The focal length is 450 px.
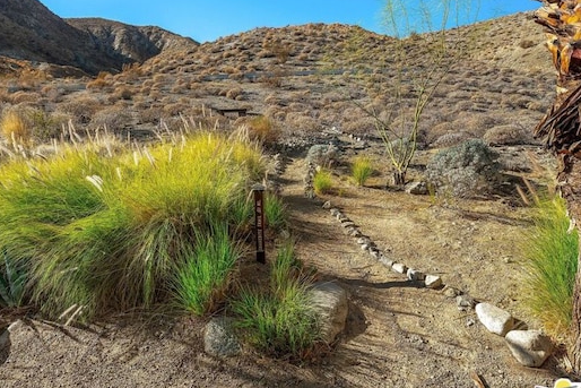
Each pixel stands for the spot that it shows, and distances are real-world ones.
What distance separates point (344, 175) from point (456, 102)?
11.4m

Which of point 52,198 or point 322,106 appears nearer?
point 52,198

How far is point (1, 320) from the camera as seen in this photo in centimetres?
321

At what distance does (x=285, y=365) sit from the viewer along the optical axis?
2.76m

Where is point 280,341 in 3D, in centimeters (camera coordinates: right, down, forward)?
(-6, 91, 282)

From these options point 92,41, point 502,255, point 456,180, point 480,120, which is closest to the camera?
point 502,255

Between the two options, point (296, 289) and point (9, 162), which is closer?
point (296, 289)

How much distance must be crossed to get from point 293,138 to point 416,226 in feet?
22.6

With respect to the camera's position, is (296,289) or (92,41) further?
(92,41)

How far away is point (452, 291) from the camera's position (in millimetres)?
3655

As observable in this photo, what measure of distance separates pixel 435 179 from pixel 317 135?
582 cm

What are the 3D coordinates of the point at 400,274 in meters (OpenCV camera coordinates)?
(0.97, 0.71, 4.06)

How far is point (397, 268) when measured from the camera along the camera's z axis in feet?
13.4

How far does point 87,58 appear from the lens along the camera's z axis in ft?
221

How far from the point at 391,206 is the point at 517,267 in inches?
88.0

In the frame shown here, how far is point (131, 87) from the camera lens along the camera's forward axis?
813 inches

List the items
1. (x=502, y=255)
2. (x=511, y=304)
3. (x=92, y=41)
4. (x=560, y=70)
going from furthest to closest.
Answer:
(x=92, y=41)
(x=502, y=255)
(x=511, y=304)
(x=560, y=70)

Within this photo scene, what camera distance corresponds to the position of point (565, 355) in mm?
2806

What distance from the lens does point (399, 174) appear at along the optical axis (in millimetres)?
7367

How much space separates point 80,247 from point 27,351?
0.73m

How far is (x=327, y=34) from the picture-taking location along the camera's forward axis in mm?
39327

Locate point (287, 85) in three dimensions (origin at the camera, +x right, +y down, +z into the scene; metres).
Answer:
(-0.15, -5.48, 22.55)

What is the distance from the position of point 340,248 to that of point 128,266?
221 cm
